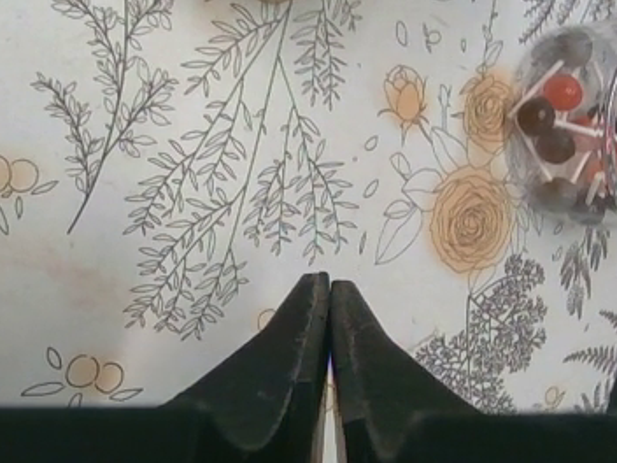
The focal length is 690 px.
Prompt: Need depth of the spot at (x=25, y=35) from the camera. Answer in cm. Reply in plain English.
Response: Seen from the camera, the spot at (x=25, y=35) lies at a depth of 18.3 centimetres.

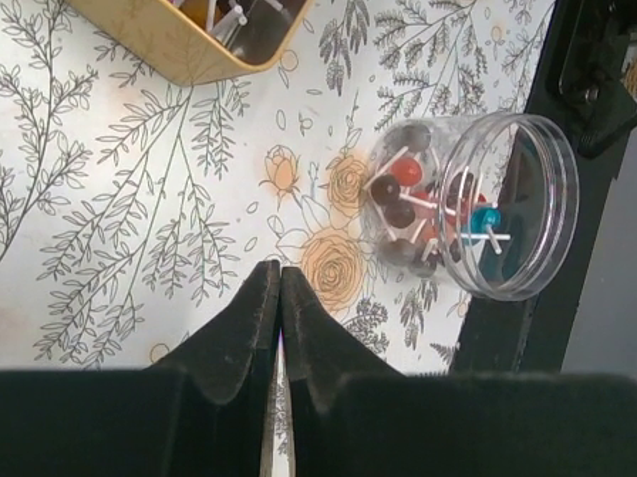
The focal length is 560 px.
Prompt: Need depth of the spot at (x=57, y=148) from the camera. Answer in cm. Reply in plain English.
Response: Seen from the camera, the spot at (x=57, y=148) lies at a depth of 18.2 centimetres.

